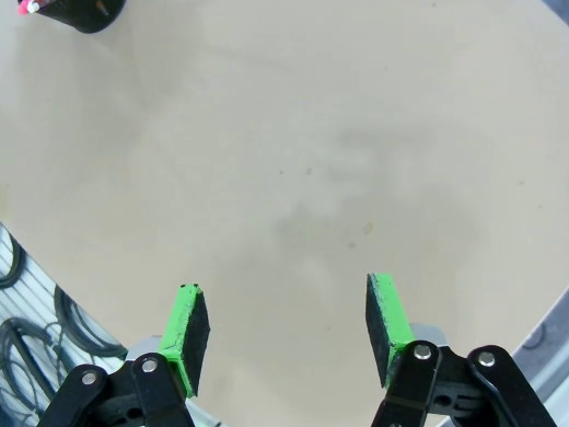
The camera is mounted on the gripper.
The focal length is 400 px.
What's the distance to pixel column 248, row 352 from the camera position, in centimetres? 40.8 centimetres
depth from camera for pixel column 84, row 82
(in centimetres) 38.6 centimetres
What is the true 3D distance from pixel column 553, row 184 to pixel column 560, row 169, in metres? 0.019 metres
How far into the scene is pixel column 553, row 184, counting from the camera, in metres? 0.344 metres
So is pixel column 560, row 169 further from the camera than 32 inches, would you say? no
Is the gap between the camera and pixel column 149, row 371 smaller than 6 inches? yes
